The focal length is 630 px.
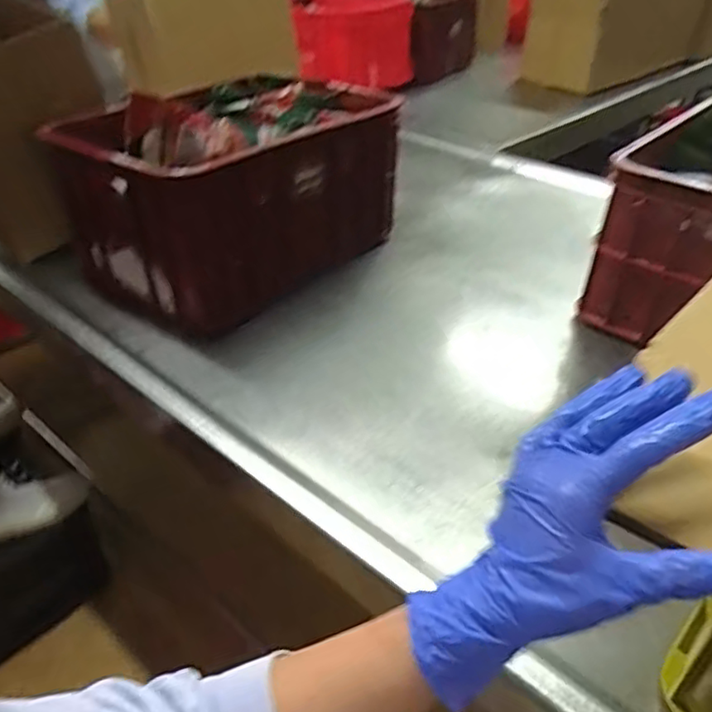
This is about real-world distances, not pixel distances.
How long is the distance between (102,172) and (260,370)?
1.220ft

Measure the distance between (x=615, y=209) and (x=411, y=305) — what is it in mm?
343

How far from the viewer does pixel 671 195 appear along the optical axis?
827 millimetres

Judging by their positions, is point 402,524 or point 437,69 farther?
point 437,69

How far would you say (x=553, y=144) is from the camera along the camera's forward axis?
1.806 meters

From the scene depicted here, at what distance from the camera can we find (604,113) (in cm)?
196.9

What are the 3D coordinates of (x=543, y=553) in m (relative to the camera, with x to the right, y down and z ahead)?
(0.085, 0.089, 0.286)

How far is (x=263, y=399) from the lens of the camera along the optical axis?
33.86 inches

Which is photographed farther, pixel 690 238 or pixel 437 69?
pixel 437 69

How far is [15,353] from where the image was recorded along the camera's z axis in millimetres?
1916

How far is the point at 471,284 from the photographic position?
3.595 ft

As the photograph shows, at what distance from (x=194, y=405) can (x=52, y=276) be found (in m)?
0.491

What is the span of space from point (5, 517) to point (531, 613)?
136.5 centimetres

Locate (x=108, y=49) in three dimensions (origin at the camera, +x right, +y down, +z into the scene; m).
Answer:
(-0.707, -0.878, 1.808)

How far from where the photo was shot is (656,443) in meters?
0.279

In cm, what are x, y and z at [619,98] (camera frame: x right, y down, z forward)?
(87.7, -85.5, 210.0)

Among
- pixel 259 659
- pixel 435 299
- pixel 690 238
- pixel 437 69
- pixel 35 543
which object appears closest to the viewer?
pixel 259 659

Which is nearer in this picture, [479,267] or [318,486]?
[318,486]

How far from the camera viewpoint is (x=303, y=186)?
1005 mm

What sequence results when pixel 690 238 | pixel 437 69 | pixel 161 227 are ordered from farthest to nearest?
1. pixel 437 69
2. pixel 161 227
3. pixel 690 238

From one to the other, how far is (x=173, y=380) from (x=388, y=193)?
0.545 metres

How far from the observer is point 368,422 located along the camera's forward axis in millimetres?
817

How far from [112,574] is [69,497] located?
11.00 inches
